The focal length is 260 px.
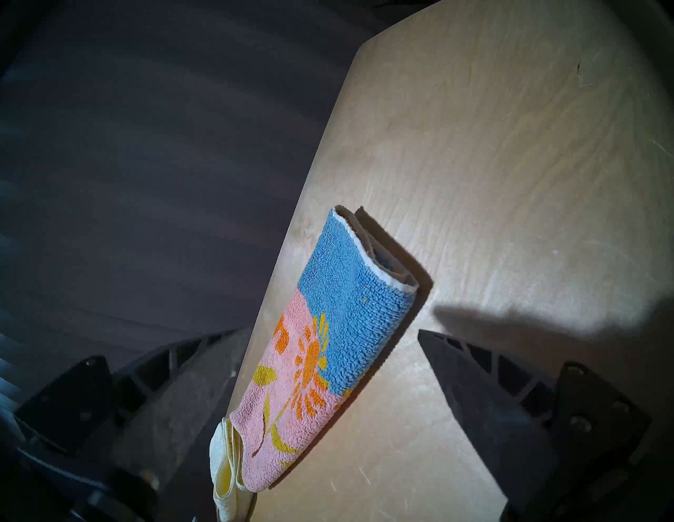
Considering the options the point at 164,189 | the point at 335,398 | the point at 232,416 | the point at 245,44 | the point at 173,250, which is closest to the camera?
the point at 335,398

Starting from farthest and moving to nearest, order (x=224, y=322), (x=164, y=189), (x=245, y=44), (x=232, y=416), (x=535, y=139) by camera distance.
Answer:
(x=224, y=322) → (x=164, y=189) → (x=245, y=44) → (x=232, y=416) → (x=535, y=139)

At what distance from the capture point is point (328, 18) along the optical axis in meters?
0.738

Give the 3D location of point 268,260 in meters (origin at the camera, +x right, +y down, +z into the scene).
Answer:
(-0.274, 0.005, 1.086)

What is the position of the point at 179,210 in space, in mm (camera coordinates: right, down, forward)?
(-556, -176, 879)

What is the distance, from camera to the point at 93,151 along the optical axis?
0.695m

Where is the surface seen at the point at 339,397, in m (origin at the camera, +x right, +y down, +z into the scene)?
(0.005, 0.111, 0.199)

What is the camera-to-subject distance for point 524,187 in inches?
4.98

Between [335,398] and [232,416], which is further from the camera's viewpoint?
[232,416]

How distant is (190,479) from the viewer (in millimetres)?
1583

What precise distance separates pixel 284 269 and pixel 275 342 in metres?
0.166

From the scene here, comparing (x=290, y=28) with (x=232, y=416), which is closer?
(x=232, y=416)

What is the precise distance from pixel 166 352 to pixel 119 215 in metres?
1.043

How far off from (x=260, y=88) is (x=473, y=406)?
98.4cm

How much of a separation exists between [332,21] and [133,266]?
1.143 meters

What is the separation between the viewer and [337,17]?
744 millimetres

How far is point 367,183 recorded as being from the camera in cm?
27.5

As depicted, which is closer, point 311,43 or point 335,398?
point 335,398

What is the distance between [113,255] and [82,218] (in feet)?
0.580

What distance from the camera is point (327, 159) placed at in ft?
1.304

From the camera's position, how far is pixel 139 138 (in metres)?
0.735

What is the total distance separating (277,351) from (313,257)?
0.133 metres

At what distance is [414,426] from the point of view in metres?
0.152
